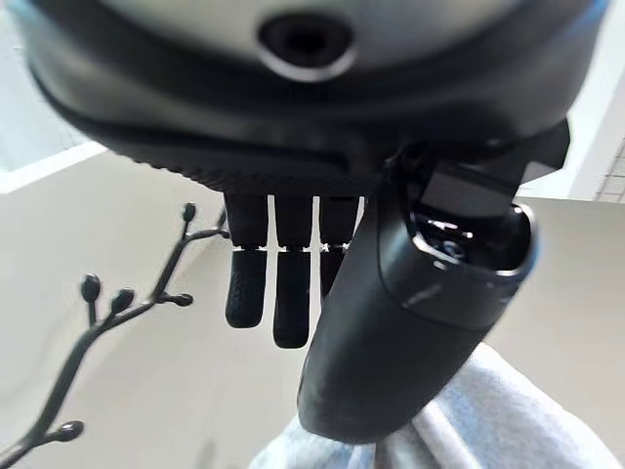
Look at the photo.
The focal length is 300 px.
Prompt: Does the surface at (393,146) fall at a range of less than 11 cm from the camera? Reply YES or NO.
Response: YES

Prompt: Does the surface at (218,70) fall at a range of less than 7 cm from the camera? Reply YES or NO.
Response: YES

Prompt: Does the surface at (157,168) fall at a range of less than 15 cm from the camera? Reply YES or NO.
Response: YES

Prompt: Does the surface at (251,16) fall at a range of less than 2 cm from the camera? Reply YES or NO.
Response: NO

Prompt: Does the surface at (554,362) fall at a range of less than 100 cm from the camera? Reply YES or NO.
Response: YES

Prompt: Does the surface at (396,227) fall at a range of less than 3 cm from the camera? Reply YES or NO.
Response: NO

